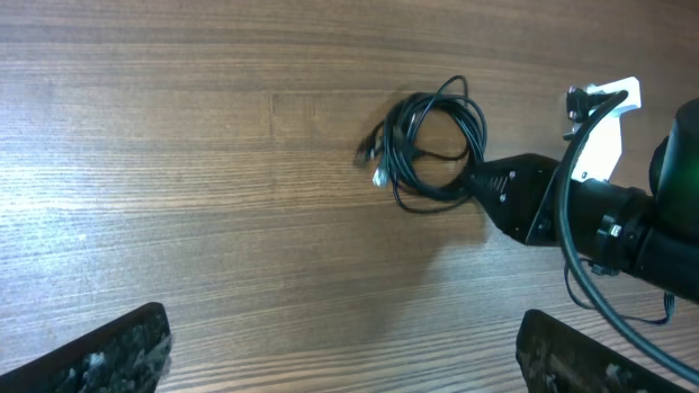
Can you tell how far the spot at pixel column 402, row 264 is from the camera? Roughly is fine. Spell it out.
thirty-four centimetres
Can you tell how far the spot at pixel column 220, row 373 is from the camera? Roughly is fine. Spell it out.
twenty-eight centimetres
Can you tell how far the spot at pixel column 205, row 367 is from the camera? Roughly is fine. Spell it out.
twenty-eight centimetres
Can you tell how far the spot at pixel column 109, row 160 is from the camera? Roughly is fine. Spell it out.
twenty-eight centimetres
